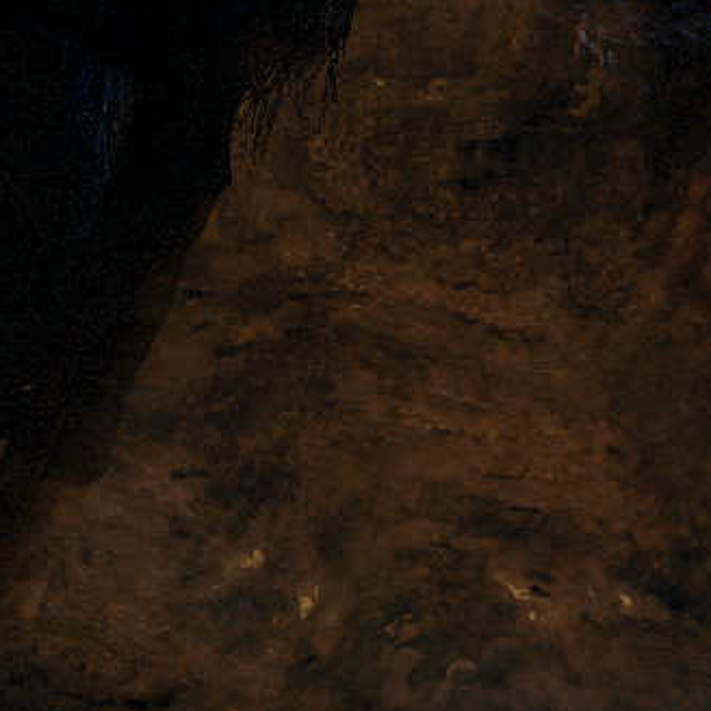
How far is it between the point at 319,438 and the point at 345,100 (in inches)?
93.9

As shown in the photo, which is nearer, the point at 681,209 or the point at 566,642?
the point at 681,209

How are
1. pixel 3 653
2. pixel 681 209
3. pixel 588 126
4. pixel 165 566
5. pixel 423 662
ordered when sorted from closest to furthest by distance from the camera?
1. pixel 3 653
2. pixel 681 209
3. pixel 588 126
4. pixel 423 662
5. pixel 165 566

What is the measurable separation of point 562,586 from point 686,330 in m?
2.02

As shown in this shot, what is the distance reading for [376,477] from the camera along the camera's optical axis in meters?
5.04

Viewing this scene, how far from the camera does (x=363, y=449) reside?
5.13 metres

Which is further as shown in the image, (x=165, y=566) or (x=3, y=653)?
(x=165, y=566)

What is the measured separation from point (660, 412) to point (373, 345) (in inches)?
76.9

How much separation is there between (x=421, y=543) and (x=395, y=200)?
2443mm

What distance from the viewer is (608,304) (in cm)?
462

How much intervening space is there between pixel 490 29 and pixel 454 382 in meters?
2.21

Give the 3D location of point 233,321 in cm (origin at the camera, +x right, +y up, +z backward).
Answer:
(-94, 22, -525)

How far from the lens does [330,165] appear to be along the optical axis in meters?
5.18

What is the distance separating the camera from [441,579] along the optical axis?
16.5ft

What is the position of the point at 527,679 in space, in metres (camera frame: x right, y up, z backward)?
(1.34, -2.55, -5.24)

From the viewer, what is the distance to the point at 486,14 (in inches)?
190

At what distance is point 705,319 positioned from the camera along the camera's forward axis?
14.7ft

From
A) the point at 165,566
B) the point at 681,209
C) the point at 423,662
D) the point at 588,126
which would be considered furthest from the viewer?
the point at 165,566

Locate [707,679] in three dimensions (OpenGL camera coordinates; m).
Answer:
(2.66, -2.48, -5.21)

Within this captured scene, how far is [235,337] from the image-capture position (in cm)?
527

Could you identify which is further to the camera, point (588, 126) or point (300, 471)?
point (300, 471)

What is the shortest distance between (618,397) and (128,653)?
3.64m

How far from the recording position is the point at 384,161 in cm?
512
